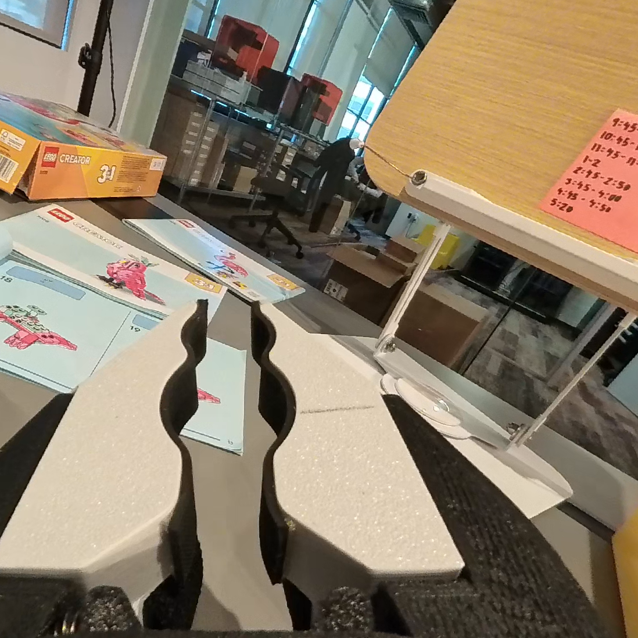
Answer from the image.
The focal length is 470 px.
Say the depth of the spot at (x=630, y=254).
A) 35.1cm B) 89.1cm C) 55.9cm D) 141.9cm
A
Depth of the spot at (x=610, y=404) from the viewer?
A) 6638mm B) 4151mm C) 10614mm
B
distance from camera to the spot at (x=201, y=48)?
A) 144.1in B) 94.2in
A
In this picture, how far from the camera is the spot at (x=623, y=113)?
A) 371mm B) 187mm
A
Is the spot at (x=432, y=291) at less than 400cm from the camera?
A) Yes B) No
A
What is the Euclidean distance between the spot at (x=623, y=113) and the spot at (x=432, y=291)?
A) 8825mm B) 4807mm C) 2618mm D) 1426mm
C
